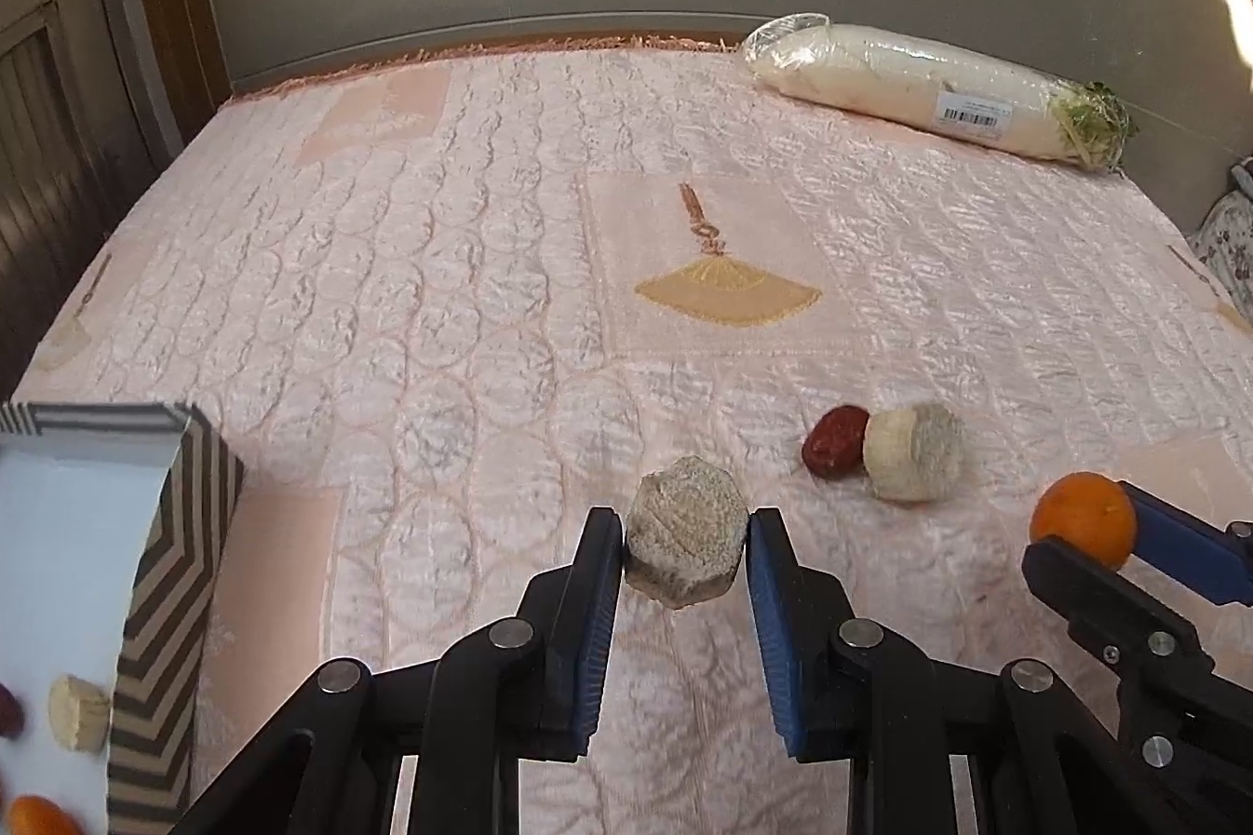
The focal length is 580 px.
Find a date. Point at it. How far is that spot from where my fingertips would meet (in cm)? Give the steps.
Where the fingertips would meet: at (678, 542), depth ≈ 13.1 cm
Date: at (835, 440), depth ≈ 17.2 cm
Ahead = object depth - fingertip depth = 17.2 - 13.1 = 4.1 cm
Right of the fingertips ≈ 4.8 cm
Down from the fingertips ≈ -2.0 cm
Distance = sqrt(ahead^2 + right^2 + down^2) = sqrt(4.1^2 + 4.8^2 + (-2.0)^2) = 6.6 cm
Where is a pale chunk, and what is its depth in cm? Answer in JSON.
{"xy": [914, 451], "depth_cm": 15.8}
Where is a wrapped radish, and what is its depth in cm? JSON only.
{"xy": [940, 91], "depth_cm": 32.1}
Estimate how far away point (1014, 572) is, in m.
0.16
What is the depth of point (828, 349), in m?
0.21
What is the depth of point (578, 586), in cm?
8.9
